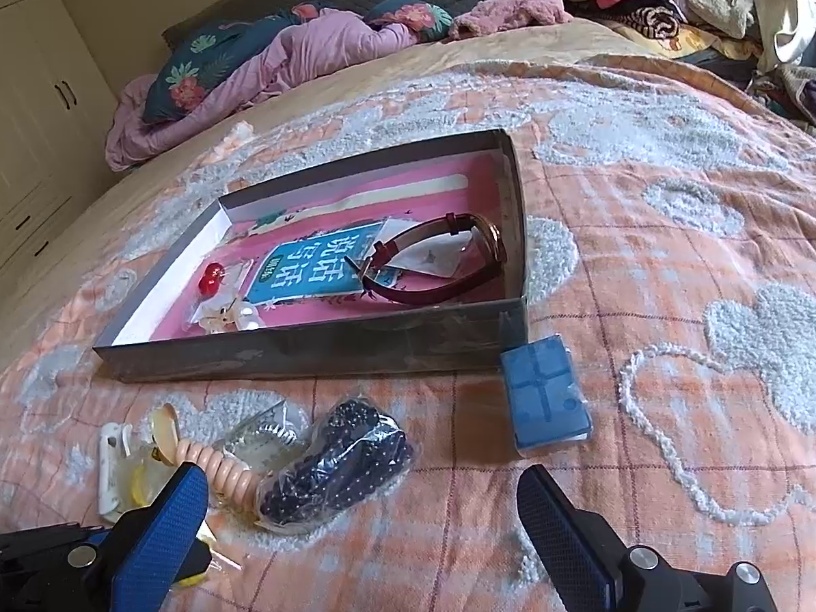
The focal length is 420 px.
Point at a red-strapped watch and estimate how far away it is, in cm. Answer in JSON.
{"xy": [485, 233], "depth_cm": 21.3}
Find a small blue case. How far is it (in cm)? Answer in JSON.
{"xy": [549, 412], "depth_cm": 14.7}
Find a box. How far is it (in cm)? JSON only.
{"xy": [359, 335], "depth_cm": 19.3}
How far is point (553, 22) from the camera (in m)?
0.92
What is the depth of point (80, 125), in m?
1.94
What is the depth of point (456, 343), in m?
0.18
